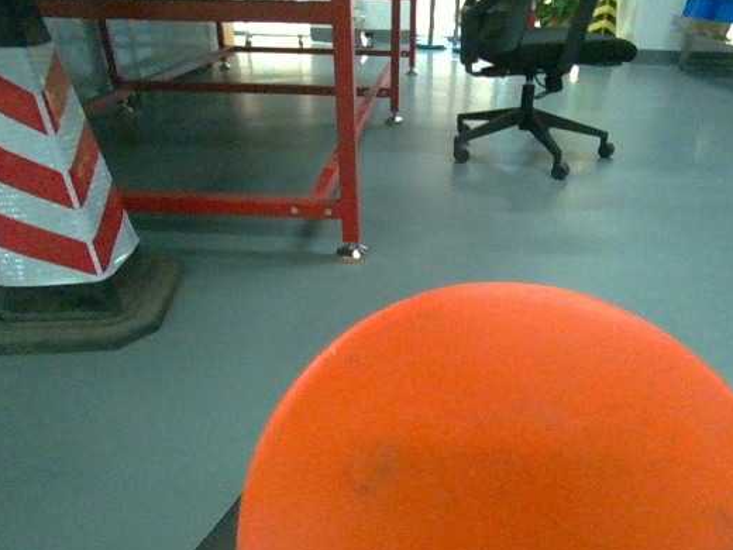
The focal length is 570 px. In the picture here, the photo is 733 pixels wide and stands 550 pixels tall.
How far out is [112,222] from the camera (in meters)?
1.196

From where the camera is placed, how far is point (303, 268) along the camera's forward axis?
1398 millimetres

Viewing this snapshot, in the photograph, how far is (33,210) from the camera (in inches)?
42.87

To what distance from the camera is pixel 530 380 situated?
7.3 centimetres

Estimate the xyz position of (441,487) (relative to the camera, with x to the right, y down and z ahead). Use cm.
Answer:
(0.9, 2.5, 6.6)

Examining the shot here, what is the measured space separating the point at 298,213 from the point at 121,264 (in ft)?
1.320

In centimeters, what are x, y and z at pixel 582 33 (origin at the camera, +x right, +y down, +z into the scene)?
(69.4, -77.9, 181.2)

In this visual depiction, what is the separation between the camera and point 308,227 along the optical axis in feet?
5.267

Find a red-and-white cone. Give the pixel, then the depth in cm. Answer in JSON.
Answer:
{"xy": [41, 161], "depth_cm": 106.0}

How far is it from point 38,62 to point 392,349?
1164mm

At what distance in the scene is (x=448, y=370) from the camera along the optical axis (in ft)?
0.250

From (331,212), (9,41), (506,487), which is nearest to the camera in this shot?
(506,487)

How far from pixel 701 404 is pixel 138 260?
1.342m

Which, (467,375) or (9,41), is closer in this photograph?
(467,375)

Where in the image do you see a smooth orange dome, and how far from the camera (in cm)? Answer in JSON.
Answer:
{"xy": [533, 470], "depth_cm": 6.5}

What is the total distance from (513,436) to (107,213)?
125.0cm

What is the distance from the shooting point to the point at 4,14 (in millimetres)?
981

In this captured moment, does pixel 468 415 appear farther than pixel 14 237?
No

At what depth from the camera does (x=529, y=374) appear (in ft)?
0.242
